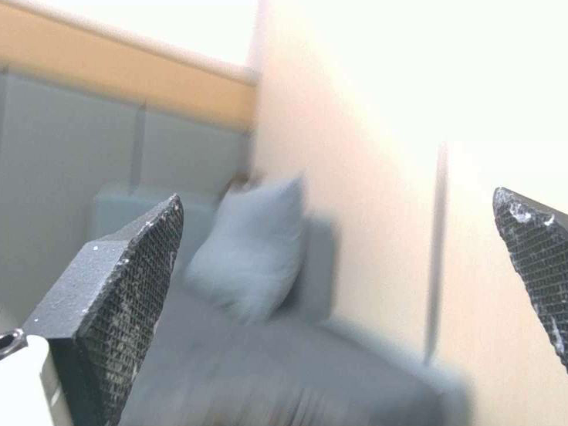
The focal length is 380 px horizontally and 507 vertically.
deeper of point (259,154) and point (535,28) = point (259,154)
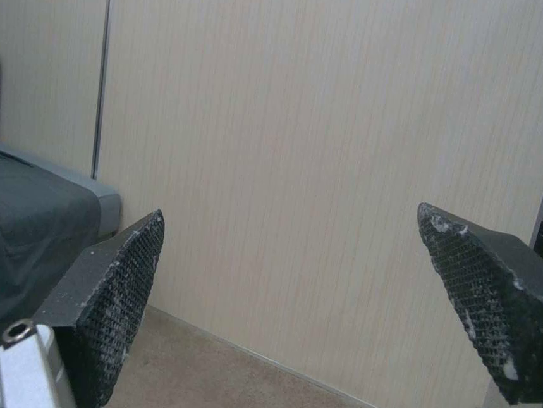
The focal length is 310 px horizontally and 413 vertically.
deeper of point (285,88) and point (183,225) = point (183,225)
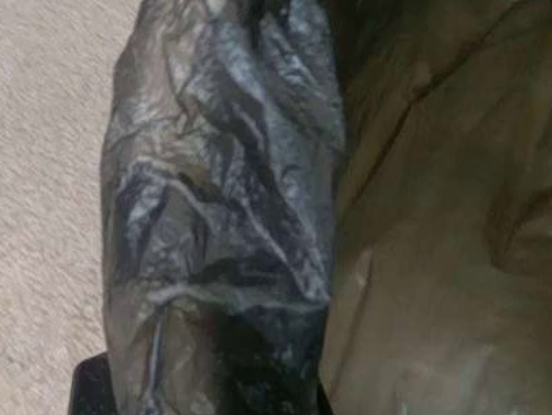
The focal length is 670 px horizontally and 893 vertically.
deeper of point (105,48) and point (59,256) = point (105,48)
